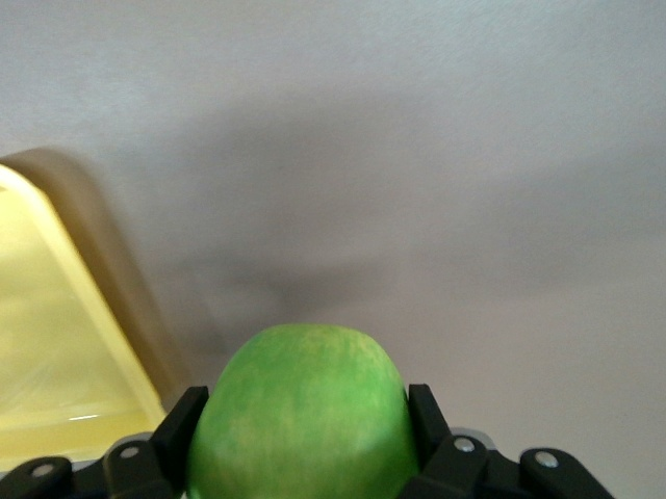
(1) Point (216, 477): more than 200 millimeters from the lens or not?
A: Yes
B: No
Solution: B: No
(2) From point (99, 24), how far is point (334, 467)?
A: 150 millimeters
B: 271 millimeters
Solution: B: 271 millimeters
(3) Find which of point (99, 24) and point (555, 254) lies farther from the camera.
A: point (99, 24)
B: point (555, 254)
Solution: B: point (555, 254)
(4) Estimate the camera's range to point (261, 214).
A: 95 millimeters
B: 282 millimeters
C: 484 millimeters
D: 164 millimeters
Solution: B: 282 millimeters
